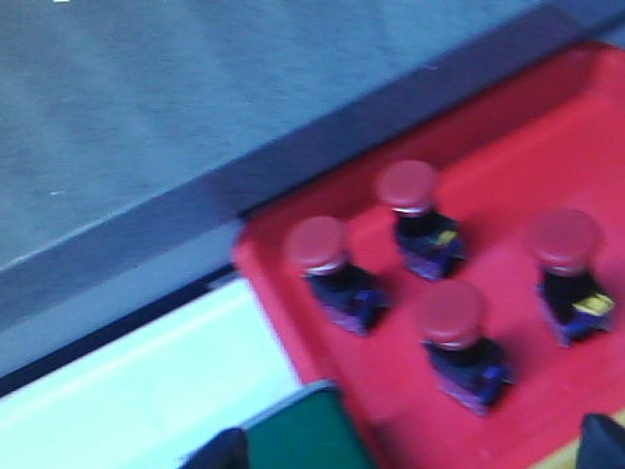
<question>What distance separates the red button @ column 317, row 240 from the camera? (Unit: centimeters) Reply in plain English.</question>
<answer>The red button @ column 317, row 240 has a depth from the camera of 36.1 centimeters.</answer>
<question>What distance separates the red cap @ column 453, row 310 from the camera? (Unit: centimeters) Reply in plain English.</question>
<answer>The red cap @ column 453, row 310 has a depth from the camera of 31.2 centimeters.</answer>
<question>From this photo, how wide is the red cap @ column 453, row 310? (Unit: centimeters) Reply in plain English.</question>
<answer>The estimated width of the red cap @ column 453, row 310 is 3.2 centimeters.</answer>
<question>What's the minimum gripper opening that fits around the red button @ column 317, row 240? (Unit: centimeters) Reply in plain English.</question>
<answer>From the image, the width of the red button @ column 317, row 240 is estimated at 3.6 centimeters.</answer>
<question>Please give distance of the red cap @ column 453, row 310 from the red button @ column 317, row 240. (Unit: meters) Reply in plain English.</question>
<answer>The straight-line distance between the red cap @ column 453, row 310 and the red button @ column 317, row 240 is 0.097 meters.</answer>
